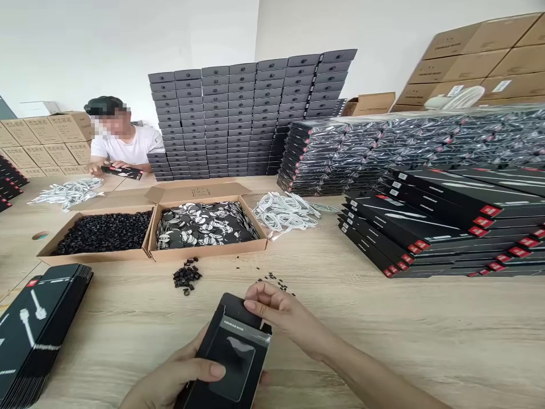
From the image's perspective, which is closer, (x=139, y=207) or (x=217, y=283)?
(x=217, y=283)

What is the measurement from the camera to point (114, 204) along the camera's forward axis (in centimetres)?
55.9

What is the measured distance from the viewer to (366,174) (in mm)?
831

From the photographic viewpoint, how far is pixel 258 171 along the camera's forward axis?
976 mm

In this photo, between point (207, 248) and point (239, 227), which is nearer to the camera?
point (207, 248)

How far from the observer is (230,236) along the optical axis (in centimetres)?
52.8

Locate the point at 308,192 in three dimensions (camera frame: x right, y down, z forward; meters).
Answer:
(0.127, -0.061, 0.827)

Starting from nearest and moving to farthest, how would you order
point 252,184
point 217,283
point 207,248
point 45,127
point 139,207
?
point 217,283 → point 207,248 → point 139,207 → point 252,184 → point 45,127

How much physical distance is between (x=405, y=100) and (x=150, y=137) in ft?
9.36

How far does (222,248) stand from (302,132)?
1.811 feet

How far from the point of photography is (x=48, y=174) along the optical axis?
177.2cm

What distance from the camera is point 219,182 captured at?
2.887 feet

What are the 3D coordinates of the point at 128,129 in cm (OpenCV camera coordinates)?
(-75.0, -55.8, 77.6)

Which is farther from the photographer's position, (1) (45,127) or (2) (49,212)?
(1) (45,127)

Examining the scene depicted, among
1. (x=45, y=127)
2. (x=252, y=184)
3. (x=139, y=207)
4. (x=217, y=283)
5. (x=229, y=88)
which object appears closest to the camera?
(x=217, y=283)

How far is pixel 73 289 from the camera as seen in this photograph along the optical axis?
25.7cm

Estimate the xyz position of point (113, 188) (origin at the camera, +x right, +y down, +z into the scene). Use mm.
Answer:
(-804, -113, 729)

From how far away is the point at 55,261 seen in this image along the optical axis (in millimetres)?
304

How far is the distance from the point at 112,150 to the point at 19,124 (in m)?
1.85

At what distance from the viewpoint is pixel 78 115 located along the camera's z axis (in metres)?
1.41

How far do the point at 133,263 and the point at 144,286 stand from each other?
9.2 centimetres

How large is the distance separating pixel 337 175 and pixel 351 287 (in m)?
0.48

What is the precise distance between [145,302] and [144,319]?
39mm
